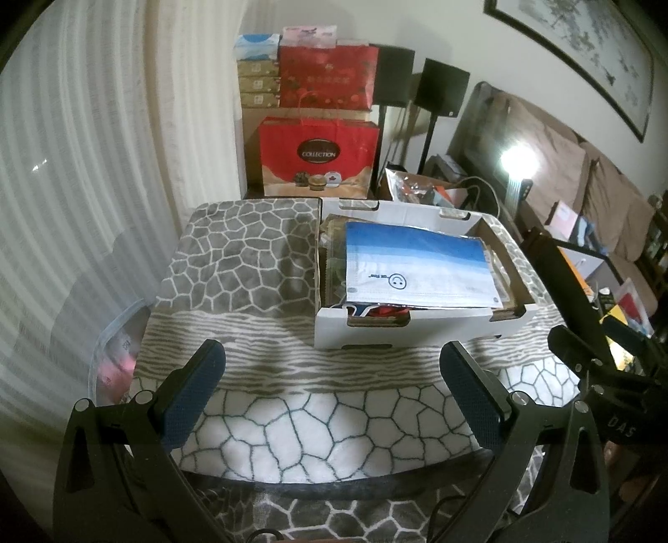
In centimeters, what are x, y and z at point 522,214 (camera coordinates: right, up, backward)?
(53.5, 15.2, -56.7)

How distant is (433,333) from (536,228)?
21.45 inches

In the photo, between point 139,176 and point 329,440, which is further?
point 139,176

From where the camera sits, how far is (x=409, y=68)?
61.3cm

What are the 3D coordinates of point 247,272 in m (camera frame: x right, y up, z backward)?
(-0.107, -0.004, -0.315)

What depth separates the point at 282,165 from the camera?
686 millimetres

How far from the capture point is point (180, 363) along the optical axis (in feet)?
0.723

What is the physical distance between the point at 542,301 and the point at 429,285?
0.266 meters

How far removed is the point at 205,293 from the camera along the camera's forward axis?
0.285 meters

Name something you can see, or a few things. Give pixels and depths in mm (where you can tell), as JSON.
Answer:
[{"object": "white cardboard box", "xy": [418, 331], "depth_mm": 227}, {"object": "clear bin", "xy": [117, 354]}, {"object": "grey stone-pattern blanket", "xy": [258, 267], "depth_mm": 321}]

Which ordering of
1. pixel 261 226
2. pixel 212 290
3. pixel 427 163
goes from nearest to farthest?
pixel 212 290 → pixel 261 226 → pixel 427 163

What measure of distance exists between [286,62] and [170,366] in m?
0.763

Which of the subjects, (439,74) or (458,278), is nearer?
(458,278)

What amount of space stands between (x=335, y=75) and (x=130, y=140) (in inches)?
22.22

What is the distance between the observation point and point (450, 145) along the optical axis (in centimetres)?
107.0

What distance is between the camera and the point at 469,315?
0.213 m

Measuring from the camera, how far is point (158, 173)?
0.363m

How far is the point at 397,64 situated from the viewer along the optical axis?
1.971 ft
